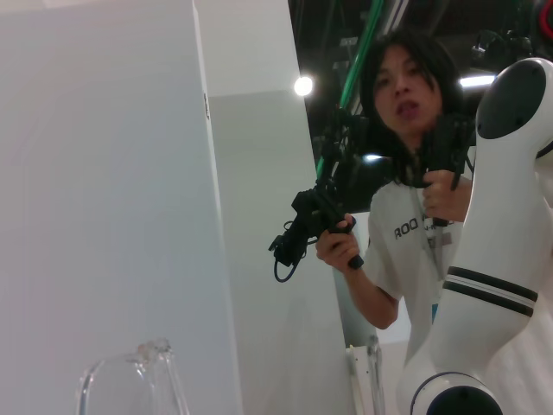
- Tell me: pixel x=415, y=258 or pixel x=92, y=167, which is nearer the camera?
- pixel x=92, y=167
- What's the depth of the person at pixel x=406, y=215 in this frame? No need to be exact.
- 1.12m
- Length of the straight line joining pixel x=299, y=314 and the person at pixel x=406, y=215? No need to be exact.
- 0.74m
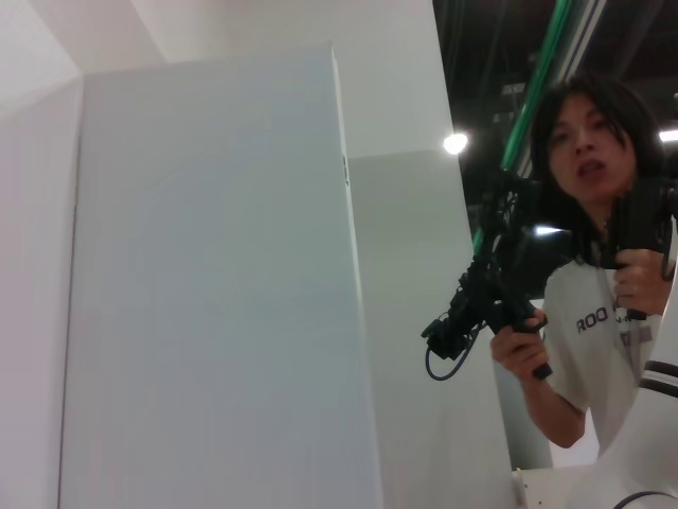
- Tell me: the black handheld controller at pixel x=498, y=306 or pixel x=451, y=177, which is nearer the camera?
- the black handheld controller at pixel x=498, y=306
- What's the depth of pixel x=42, y=86 in this frame? No need to be exact.
- 0.84m
- Length of the straight line joining the black handheld controller at pixel x=498, y=306 and the pale partition panel at pixel x=211, y=286? No need to be exact.
- 0.40m
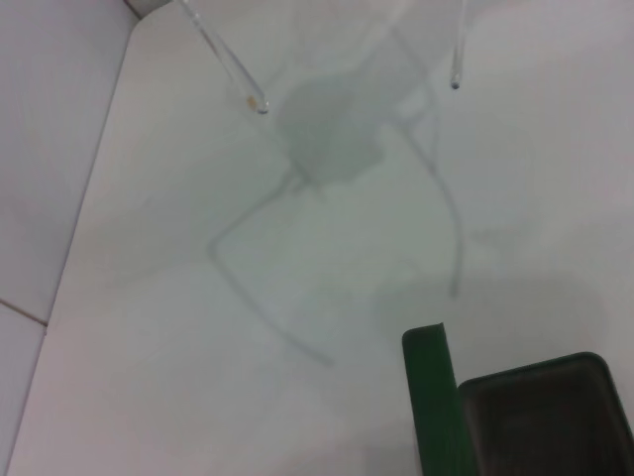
- Tell me: pixel x=374, y=174 or pixel x=571, y=169, which is nearer the camera?
- pixel x=571, y=169
- What's the depth of pixel x=362, y=211 in this frame? No need to be exact.
- 0.37m
- Length of the straight line joining pixel x=58, y=192 and pixel x=571, y=169? No need to be exact.
- 0.39m
